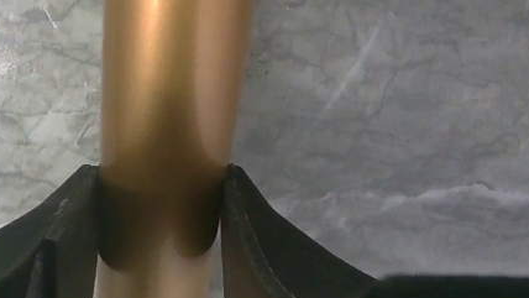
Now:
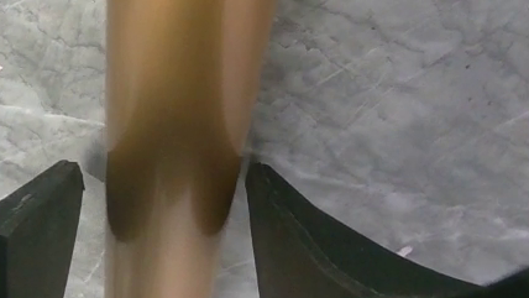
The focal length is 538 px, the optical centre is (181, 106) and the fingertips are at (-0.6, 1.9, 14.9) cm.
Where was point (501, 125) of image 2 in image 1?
[322, 111]
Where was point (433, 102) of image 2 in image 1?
[255, 111]
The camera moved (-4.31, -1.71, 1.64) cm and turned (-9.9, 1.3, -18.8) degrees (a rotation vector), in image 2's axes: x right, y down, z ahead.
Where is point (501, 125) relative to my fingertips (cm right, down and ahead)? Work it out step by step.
In image 1: (322, 111)
Lens distortion: small
With the camera's turn undone = (322, 111) rotated by (9.9, -1.3, 18.8) degrees = (316, 63)
Shift in x = 316 - 501 = -185 px
Pixels from centre = 316 - 181 = 135 px
Depth = (focal length * move right - pixels from centre * move ahead) / shift = (538 * (-4.31) - 135 * 1.64) / (-185) = (-2318.78 - 221.4) / (-185) = -2540.18 / (-185) = 13.7 cm
Right of the camera = (x - centre x) * depth / focal length = (501 - 181) * 13.7 / 538 = 8.1 cm
Down from the camera = (y - centre y) * depth / focal length = (125 - 106) * 13.7 / 538 = 0.5 cm
From the fingertips = (right, down, depth) - fingertips = (8.1, 0.5, 13.7) - (-0.6, 1.9, 14.9) = (8.7, -1.4, -1.2) cm
Is that point where the fingertips would close? no
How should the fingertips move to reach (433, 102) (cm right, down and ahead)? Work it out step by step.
In image 1: (255, 111)
Lens distortion: small
With the camera's turn undone = (255, 111) rotated by (9.9, -1.3, 18.8) degrees = (253, 41)
Shift in x = 253 - 433 = -180 px
Pixels from centre = 253 - 181 = 72 px
Depth = (focal length * move right - pixels from centre * move ahead) / shift = (538 * (-4.31) - 72 * 1.64) / (-180) = (-2318.78 - 118.08) / (-180) = -2436.86 / (-180) = 13.5 cm
Right of the camera = (x - centre x) * depth / focal length = (433 - 181) * 13.5 / 538 = 6.3 cm
Down from the camera = (y - centre y) * depth / focal length = (102 - 106) * 13.5 / 538 = -0.1 cm
From the fingertips = (right, down, depth) - fingertips = (6.3, -0.1, 13.5) - (-0.6, 1.9, 14.9) = (6.9, -2.0, -1.4) cm
Is that point where the fingertips would close? no
